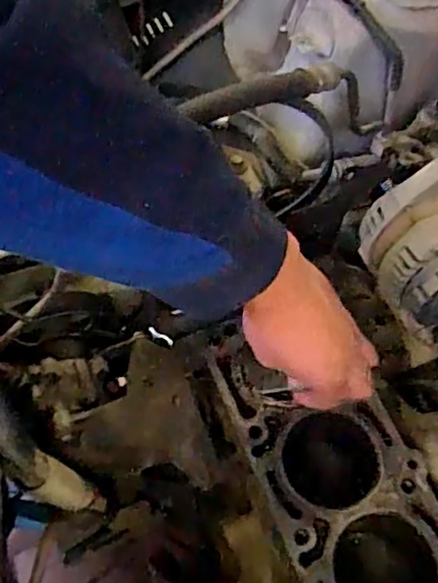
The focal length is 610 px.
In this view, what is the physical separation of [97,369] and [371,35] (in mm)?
442

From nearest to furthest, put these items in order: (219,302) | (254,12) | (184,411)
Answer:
(219,302), (184,411), (254,12)

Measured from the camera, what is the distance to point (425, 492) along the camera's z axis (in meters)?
0.516

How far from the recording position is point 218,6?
0.730 m

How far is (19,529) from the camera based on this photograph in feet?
3.459

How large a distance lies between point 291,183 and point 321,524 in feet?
1.264

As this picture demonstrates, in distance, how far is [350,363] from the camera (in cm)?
48.3

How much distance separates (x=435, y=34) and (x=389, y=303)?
29.0 cm

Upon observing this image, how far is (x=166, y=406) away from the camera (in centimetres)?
59.4

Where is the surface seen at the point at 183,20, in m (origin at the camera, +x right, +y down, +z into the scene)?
(-0.045, -0.343, 0.753)

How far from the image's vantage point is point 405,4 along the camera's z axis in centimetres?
59.9

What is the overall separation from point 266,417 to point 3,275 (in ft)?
1.093

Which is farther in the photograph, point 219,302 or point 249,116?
point 249,116

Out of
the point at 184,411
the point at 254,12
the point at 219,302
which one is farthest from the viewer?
the point at 254,12

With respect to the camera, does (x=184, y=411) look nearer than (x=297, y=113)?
Yes

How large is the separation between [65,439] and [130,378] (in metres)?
0.080

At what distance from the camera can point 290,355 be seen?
1.569 feet

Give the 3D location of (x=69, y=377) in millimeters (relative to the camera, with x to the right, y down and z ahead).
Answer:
(-145, 83, 601)

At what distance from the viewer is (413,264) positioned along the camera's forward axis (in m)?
0.610

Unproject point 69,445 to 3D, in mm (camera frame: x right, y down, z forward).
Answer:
(-137, 141, 571)

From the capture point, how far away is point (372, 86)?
645 mm

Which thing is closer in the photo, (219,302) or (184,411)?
(219,302)
